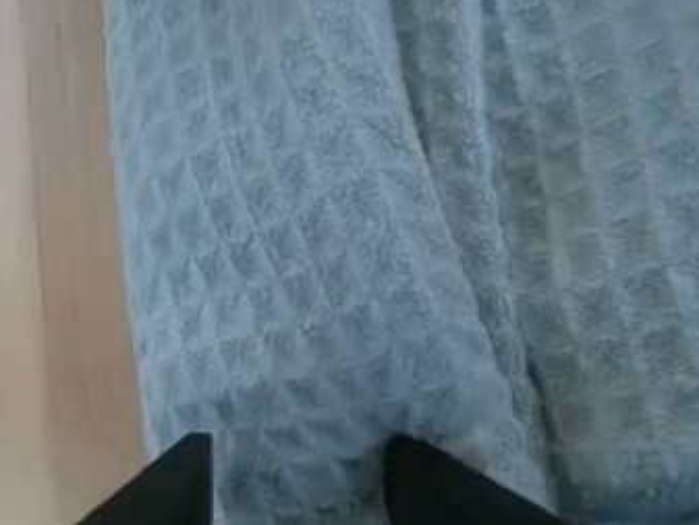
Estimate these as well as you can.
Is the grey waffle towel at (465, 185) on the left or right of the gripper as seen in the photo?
right

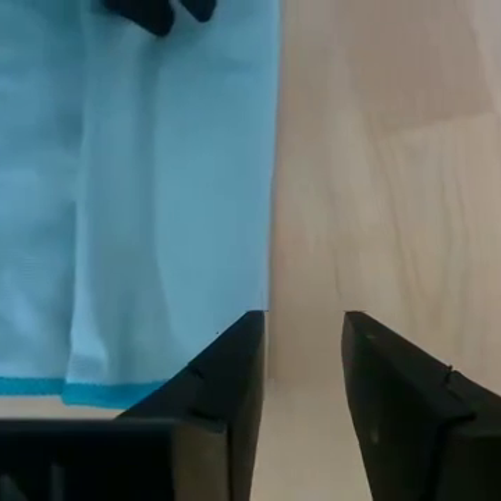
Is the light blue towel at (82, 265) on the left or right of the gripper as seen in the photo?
left

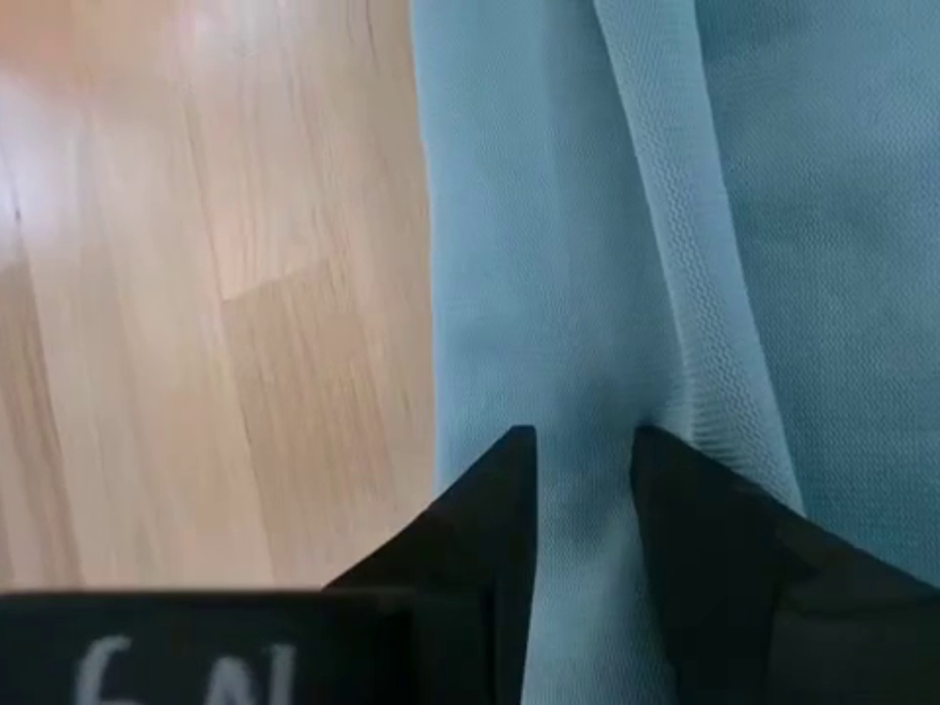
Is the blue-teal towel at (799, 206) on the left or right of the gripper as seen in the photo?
right

